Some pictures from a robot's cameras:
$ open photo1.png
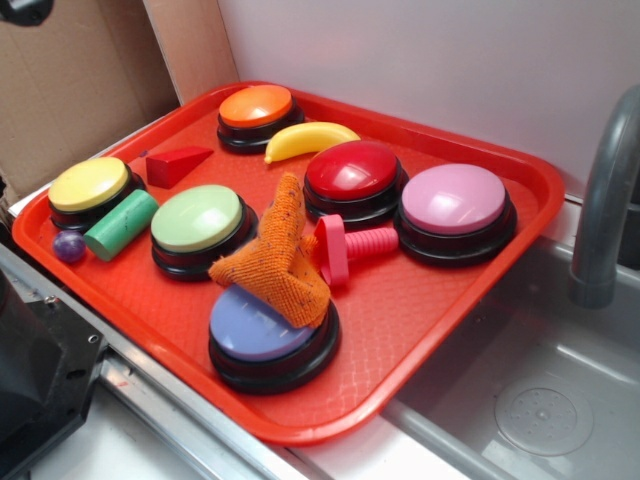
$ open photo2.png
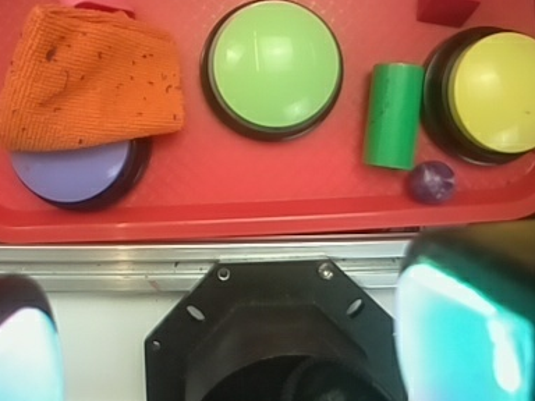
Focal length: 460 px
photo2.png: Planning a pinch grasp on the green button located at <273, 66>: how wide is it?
82 mm
